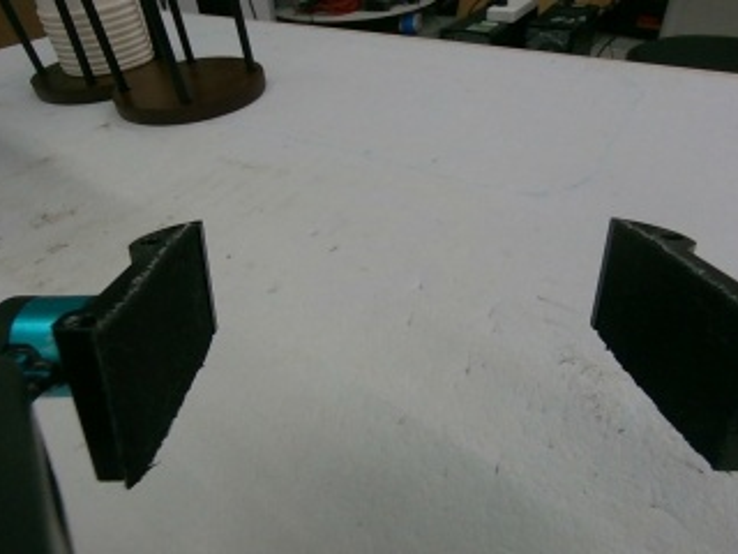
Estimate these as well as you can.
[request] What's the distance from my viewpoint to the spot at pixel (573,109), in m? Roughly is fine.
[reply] About 0.30 m.
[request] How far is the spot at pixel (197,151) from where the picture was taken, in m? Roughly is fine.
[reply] About 0.29 m.
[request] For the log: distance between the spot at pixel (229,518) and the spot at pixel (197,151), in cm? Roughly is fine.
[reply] Around 22 cm, point to point.
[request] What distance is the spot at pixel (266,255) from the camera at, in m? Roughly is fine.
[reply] I'd say 0.21 m.
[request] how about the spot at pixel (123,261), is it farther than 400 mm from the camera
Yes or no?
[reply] no
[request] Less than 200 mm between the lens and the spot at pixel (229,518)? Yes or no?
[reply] yes
